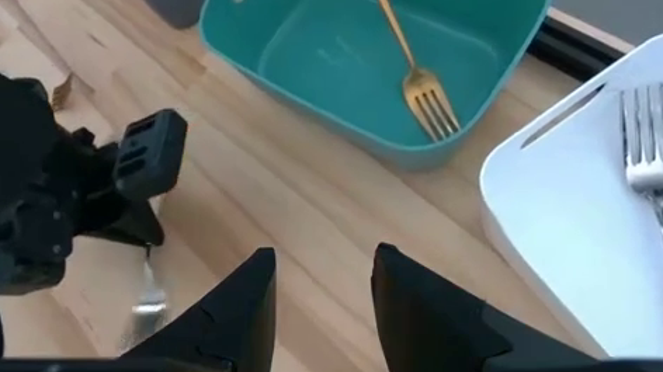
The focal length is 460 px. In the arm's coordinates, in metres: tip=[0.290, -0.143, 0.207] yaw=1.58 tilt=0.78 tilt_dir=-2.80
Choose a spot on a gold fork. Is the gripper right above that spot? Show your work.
Gold fork: pixel (402, 35)
Going straight down, the gripper lands at: (402, 323)
Gap right in the picture: about 0.020 m
Gap up in the picture: about 0.199 m
Picture right, in the arm's axes = (cos(yaw), sin(yaw)) = (cos(1.58), sin(1.58)) = (-0.009, 1.000)
Picture up, in the arm's axes = (-sin(yaw), cos(yaw)) = (-1.000, -0.009)
Move = gap right * picture right + gap up * picture up = 0.020 * (-0.009, 1.000) + 0.199 * (-1.000, -0.009) = (-0.199, 0.018) m
Target = tip + move = (0.290, -0.143) + (-0.199, 0.018) = (0.091, -0.125) m
Distance to move = sqrt((-0.199)^2 + 0.018^2) = 0.200 m
Lined up (within 0.02 m)? 0.200 >= 0.02, so no
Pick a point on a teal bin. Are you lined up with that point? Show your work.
Teal bin: pixel (261, 35)
Going straight down, the gripper lands at: (402, 323)
Gap right in the picture: about -0.091 m
Gap up in the picture: about 0.227 m
Picture right, in the arm's axes = (cos(yaw), sin(yaw)) = (cos(1.58), sin(1.58)) = (-0.009, 1.000)
Picture up, in the arm's axes = (-sin(yaw), cos(yaw)) = (-1.000, -0.009)
Move = gap right * picture right + gap up * picture up = -0.091 * (-0.009, 1.000) + 0.227 * (-1.000, -0.009) = (-0.226, -0.093) m
Target = tip + move = (0.290, -0.143) + (-0.226, -0.093) = (0.064, -0.236) m
Distance to move = sqrt((-0.226)^2 + (-0.093)^2) = 0.244 m
Lined up (within 0.02 m)? 0.244 >= 0.02, so no
